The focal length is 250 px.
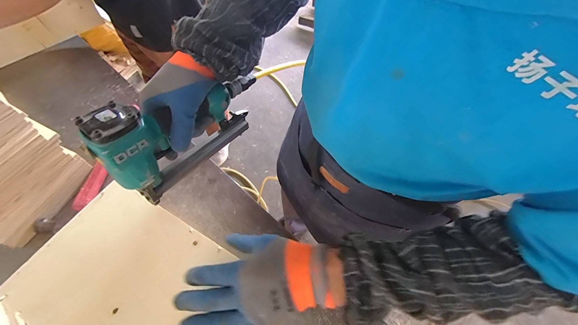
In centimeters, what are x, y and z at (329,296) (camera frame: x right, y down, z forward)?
(4.7, 15.4, 28.9)

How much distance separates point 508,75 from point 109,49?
230.0cm

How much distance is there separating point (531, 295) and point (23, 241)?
2.535 ft

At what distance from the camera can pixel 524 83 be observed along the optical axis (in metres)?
0.168

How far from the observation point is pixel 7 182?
1.349ft

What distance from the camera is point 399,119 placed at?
0.253m

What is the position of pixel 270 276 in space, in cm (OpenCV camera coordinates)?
(-2.1, 13.2, 28.9)

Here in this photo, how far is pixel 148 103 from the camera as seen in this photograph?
319mm

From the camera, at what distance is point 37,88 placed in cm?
69.5

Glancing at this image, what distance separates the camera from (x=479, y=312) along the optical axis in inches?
10.01

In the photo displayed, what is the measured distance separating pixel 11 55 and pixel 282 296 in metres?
1.005

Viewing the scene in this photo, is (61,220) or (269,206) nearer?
(61,220)

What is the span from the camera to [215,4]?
0.327m

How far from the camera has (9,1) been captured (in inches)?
20.93

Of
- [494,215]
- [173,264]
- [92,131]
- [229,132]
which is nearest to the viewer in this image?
[92,131]

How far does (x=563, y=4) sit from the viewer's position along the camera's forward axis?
131 millimetres

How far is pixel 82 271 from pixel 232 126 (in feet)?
1.010

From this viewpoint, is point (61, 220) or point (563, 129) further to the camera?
point (61, 220)

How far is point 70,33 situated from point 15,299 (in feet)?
2.634

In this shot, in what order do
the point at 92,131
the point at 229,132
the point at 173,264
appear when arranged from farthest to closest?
the point at 229,132 → the point at 173,264 → the point at 92,131

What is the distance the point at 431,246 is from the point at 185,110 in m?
0.336

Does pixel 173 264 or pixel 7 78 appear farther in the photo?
pixel 7 78

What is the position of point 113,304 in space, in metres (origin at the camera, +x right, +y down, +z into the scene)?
(-0.238, 0.192, 0.340)
